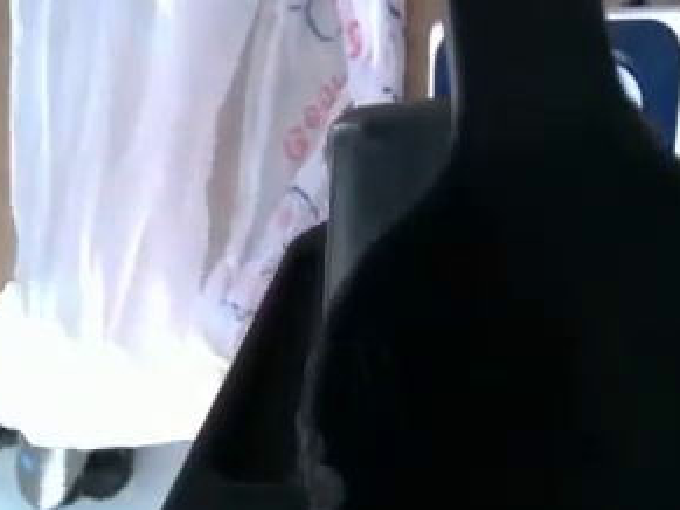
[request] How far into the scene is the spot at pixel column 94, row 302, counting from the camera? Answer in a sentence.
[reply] Seen from the camera, the spot at pixel column 94, row 302 lies at a depth of 447mm.
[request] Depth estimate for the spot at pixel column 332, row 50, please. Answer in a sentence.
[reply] The camera's distance to the spot at pixel column 332, row 50 comes out to 395mm.
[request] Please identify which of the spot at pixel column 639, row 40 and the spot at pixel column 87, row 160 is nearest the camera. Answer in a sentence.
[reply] Of the spot at pixel column 639, row 40 and the spot at pixel column 87, row 160, nearest the camera position is the spot at pixel column 639, row 40.
